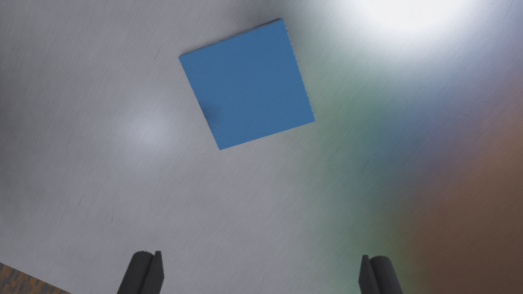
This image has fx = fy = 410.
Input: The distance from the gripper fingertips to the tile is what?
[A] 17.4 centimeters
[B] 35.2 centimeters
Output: [A] 17.4 centimeters
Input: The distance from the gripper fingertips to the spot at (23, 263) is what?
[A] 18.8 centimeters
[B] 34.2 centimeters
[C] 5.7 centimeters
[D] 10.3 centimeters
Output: [B] 34.2 centimeters
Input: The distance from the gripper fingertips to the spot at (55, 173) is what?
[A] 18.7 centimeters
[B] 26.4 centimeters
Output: [B] 26.4 centimeters
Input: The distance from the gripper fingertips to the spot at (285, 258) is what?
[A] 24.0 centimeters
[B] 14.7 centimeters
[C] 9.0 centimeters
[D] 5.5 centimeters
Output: [A] 24.0 centimeters
